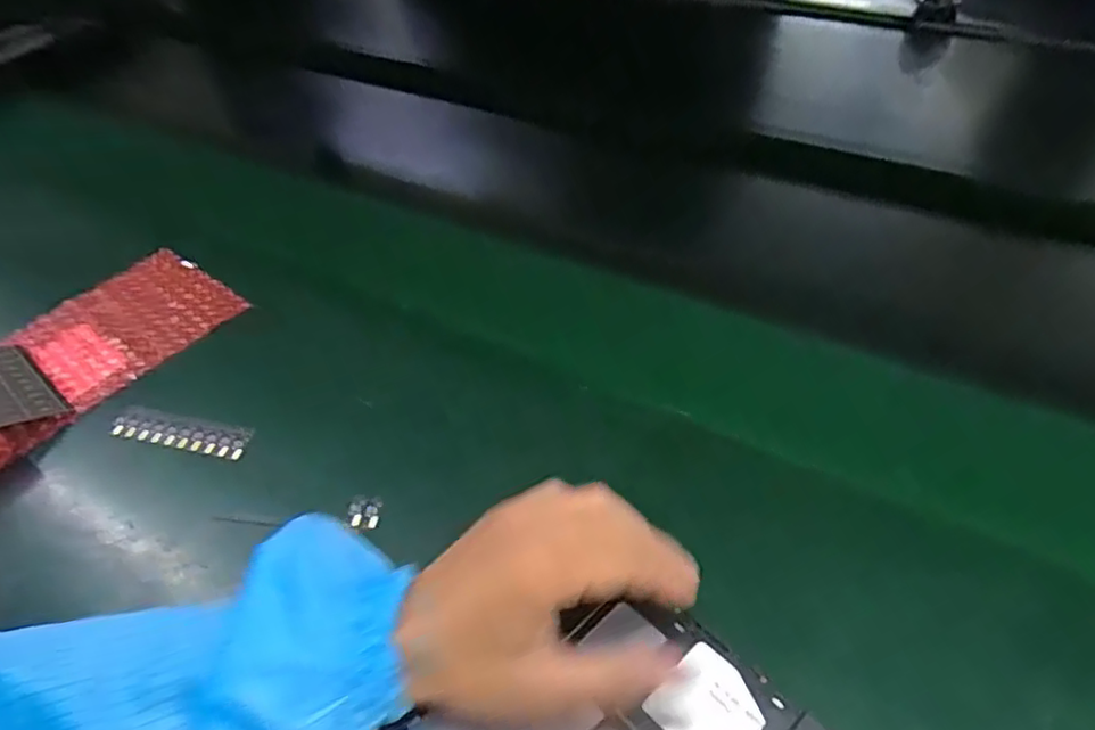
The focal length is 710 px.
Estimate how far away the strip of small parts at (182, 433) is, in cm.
46.5
